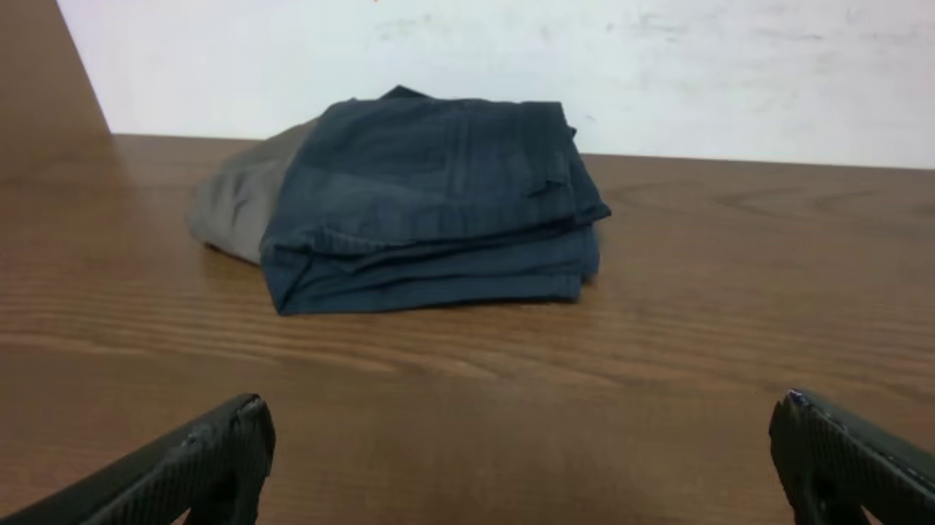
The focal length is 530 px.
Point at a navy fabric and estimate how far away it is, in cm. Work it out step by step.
Pixel: (439, 208)
Edges: (277, 207), (595, 190)
Apparent span = sqrt((595 - 277)^2 + (207 - 190)^2) = 318 px
True span ≈ 23.9 cm
Distance from the camera = focal length * true span / apparent span = 530 * 23.9 / 318 = 39.8 cm
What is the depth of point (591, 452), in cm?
27.7
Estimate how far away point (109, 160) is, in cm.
56.7
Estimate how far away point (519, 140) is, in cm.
48.2
